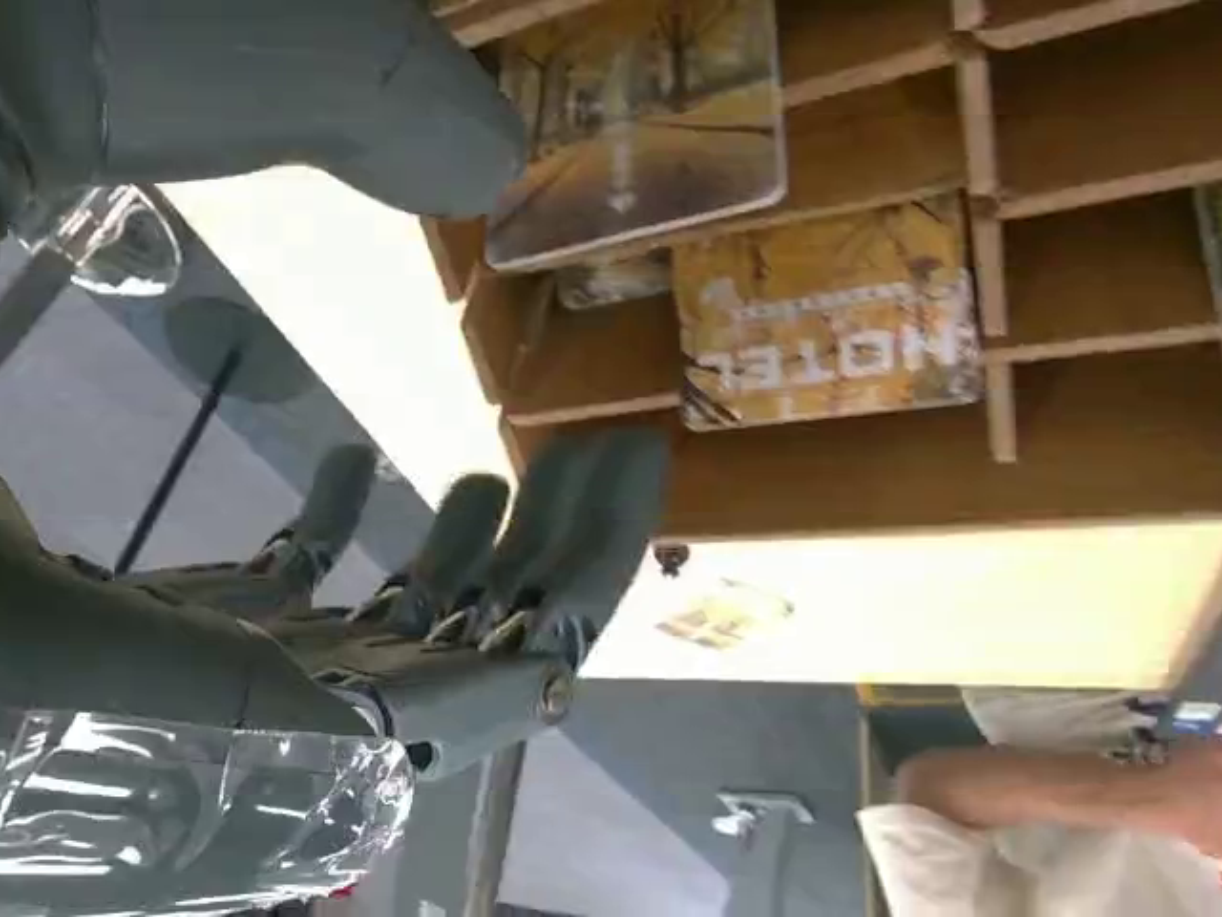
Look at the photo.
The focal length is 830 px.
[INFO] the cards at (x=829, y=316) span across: 5.3 cm.
